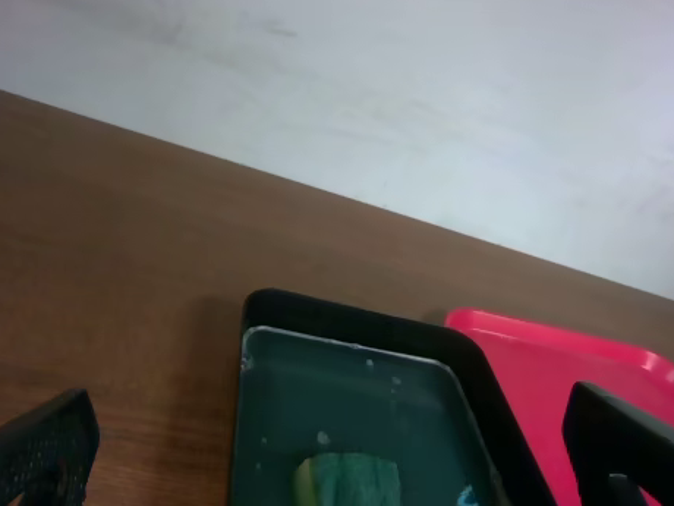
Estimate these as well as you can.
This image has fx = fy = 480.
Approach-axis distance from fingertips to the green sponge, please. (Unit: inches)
roughly 3.9 inches

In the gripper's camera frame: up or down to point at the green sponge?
down

